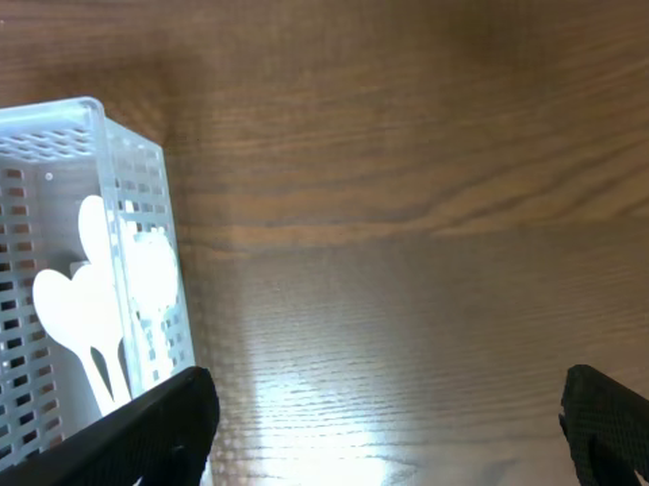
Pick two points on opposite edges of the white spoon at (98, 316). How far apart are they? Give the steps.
Real span ≈ 10.4 cm
Edges: (90, 265), (112, 396)
Span in pixels = √((112 - 90)² + (396 - 265)²) = 133 px
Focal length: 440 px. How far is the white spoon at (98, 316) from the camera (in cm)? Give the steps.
Depth = focal length × real span / span in pixels = 440 × 10.4 / 133 = 34.4 cm
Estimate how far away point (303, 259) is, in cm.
33.7
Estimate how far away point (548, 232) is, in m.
0.335
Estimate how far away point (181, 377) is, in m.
0.087
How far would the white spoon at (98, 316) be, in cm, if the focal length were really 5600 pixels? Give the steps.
Depth = focal length × real span / span in pixels = 5600 × 10.4 / 133 = 437.9 cm
